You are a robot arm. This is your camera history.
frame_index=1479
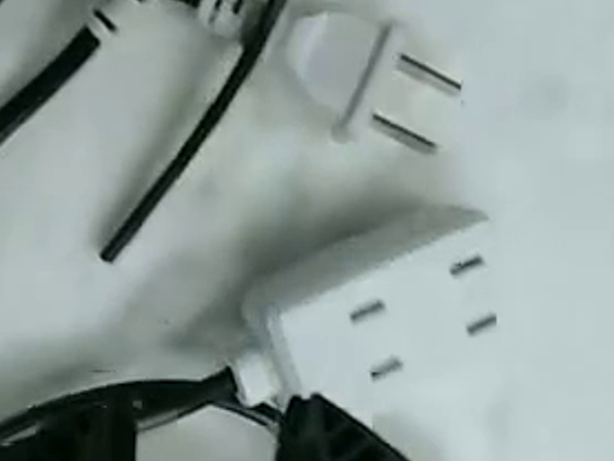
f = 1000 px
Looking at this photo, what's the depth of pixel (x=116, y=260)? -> 7.8 inches
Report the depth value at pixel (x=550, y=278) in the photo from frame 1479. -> 9.0 inches
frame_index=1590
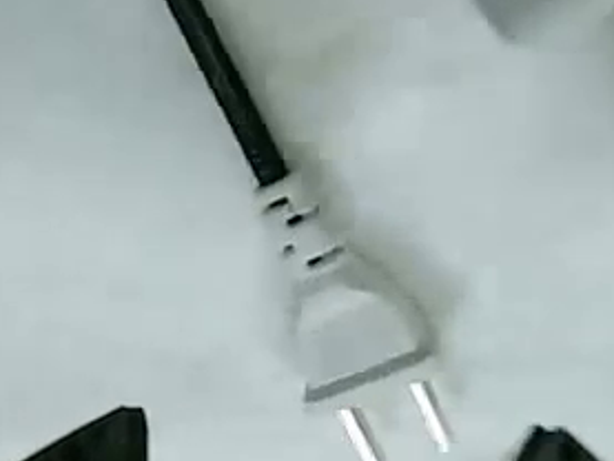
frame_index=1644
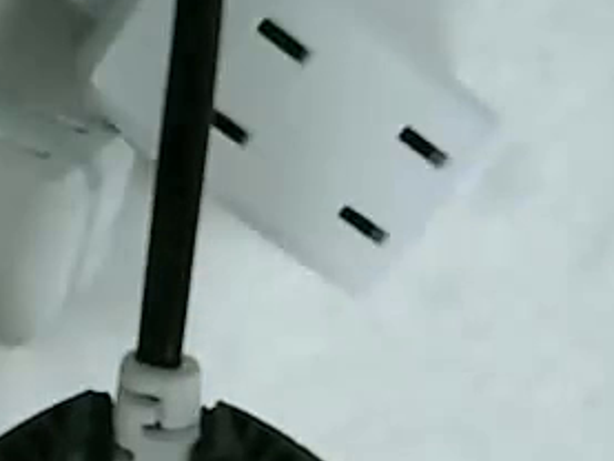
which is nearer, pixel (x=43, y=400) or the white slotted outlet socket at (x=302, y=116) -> The white slotted outlet socket at (x=302, y=116)
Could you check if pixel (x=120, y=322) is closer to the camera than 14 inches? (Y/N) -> Y
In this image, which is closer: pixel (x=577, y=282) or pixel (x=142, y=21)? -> Pixel (x=142, y=21)
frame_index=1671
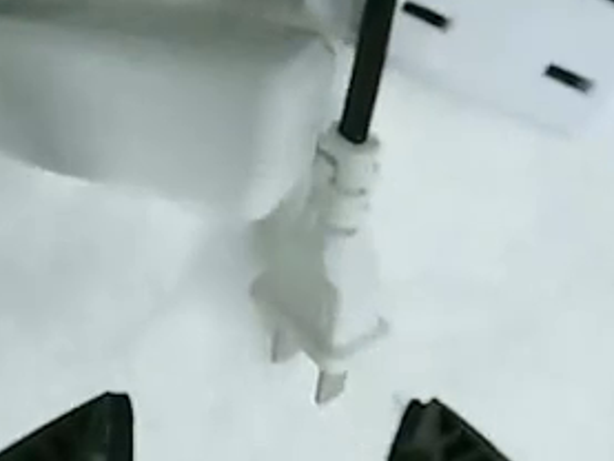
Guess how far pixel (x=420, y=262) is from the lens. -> 7.1 inches
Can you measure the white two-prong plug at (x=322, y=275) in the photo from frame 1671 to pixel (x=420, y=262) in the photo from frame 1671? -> 0.8 inches
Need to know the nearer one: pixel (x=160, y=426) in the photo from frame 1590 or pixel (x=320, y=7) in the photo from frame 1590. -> Pixel (x=320, y=7) in the photo from frame 1590
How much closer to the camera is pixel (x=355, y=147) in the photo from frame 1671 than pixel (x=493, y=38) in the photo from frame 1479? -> 2.8 inches
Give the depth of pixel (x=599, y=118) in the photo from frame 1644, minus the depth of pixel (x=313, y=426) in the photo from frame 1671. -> -1.5 inches
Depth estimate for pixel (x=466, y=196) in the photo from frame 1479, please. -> 8.7 inches
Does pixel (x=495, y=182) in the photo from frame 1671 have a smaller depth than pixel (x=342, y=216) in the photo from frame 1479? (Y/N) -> Y
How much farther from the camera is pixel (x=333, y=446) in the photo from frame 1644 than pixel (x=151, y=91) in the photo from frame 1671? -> 1.4 inches
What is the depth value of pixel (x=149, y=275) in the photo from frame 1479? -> 7.9 inches
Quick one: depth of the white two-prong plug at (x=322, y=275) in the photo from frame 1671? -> 6.6 inches
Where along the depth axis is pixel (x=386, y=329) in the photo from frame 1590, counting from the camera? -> 6.9 inches
